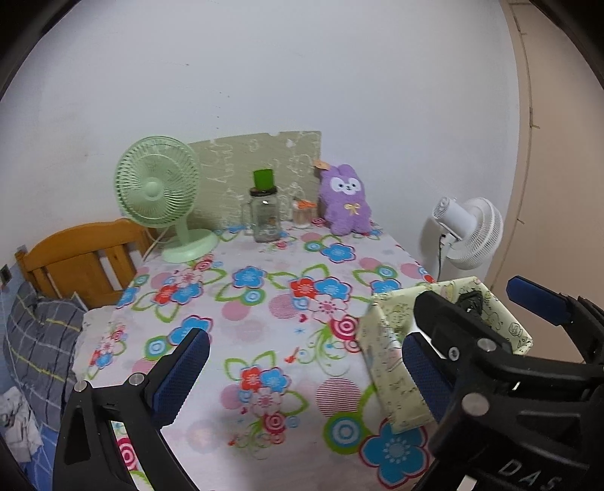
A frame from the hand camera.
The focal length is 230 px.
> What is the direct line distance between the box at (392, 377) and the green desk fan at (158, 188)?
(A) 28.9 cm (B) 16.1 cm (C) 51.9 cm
C
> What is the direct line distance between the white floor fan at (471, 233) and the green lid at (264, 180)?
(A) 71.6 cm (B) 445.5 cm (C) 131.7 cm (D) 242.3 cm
A
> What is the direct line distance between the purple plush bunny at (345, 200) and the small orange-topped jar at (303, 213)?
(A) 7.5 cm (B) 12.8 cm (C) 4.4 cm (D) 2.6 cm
B
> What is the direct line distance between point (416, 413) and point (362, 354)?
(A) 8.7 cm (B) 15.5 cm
B
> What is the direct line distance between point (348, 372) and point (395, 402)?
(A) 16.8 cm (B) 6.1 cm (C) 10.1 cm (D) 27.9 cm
C
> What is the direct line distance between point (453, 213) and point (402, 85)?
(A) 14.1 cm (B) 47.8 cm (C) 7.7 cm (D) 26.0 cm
B
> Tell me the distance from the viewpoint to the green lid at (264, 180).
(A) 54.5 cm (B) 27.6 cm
A
